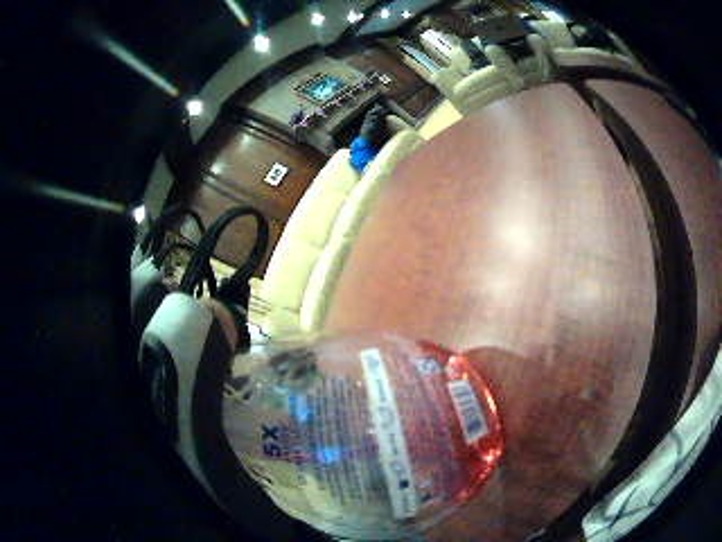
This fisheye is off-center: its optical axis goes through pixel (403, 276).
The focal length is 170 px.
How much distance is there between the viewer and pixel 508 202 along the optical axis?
132mm

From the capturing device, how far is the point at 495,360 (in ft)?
0.32

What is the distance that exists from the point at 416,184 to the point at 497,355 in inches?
11.75

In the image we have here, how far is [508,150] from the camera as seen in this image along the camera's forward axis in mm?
150

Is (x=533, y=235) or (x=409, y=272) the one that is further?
(x=409, y=272)

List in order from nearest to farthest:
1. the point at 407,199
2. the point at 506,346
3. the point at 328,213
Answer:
the point at 506,346 < the point at 407,199 < the point at 328,213

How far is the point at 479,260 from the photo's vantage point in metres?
0.14

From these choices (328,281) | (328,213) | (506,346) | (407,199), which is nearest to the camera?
(506,346)

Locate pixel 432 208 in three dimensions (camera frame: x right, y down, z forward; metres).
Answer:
(0.039, -0.093, 0.222)

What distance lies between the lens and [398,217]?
0.947 ft

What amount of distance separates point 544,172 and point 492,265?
0.10m

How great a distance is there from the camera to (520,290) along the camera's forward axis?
0.332 ft

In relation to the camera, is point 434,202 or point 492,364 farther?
point 434,202

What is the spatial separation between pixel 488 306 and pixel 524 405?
72 mm

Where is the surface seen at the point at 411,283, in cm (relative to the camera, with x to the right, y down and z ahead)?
(0.9, 0.7, 19.7)

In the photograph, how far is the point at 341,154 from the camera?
2.413ft

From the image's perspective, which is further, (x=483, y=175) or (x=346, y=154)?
(x=346, y=154)

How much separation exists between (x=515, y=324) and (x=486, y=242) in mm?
73

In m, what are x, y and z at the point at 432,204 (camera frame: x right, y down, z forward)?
(0.040, -0.102, 0.227)

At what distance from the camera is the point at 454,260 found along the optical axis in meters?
0.16

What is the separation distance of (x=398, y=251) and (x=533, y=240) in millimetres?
175

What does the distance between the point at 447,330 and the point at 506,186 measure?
0.489 feet

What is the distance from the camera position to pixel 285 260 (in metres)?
0.62
